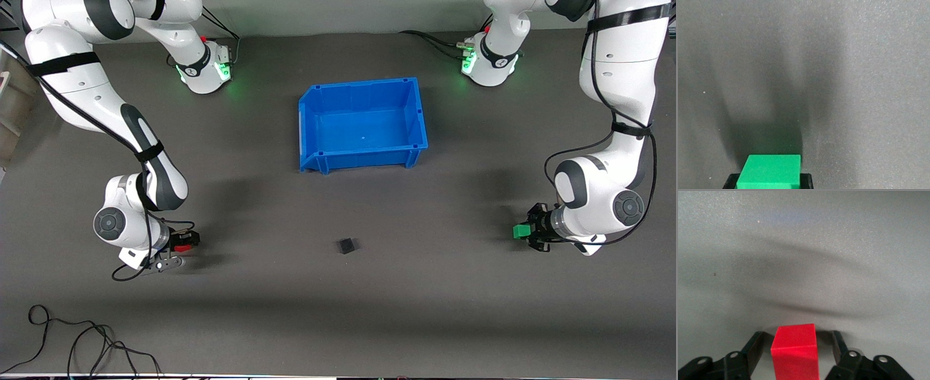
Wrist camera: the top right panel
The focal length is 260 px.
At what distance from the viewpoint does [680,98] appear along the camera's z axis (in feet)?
0.539

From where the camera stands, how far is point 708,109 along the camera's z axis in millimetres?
166

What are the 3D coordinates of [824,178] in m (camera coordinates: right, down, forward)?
(0.015, 0.059, 0.176)

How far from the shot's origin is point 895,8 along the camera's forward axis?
0.151 metres

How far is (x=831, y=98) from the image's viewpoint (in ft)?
0.536

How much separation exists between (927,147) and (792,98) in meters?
0.094

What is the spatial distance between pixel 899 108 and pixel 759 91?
0.293 ft

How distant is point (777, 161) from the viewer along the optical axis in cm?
16.3

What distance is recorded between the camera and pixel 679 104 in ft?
0.542

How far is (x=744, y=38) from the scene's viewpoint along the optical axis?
0.510 feet

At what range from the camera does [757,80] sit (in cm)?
16.1

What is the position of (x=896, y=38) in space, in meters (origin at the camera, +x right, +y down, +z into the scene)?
(0.054, -0.033, 0.155)

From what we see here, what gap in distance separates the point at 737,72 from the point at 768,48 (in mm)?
25

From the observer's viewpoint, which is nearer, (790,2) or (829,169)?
(790,2)

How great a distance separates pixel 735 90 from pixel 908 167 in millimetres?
126

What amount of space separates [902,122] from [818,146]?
0.056 meters

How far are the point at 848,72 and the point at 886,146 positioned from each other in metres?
0.056

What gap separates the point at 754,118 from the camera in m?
0.167

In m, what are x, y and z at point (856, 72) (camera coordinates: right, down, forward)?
(0.032, -0.013, 0.160)

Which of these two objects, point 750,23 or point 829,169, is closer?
point 750,23
